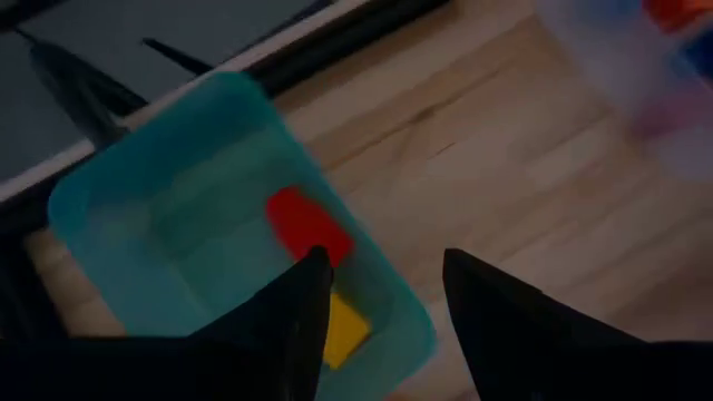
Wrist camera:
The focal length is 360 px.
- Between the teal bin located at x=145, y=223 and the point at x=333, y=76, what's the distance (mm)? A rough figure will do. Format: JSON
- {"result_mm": 165}
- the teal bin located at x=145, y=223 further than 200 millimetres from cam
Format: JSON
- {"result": true}
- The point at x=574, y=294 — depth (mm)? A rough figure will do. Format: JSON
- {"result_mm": 243}
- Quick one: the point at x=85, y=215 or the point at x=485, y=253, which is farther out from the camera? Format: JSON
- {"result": "point at x=485, y=253"}
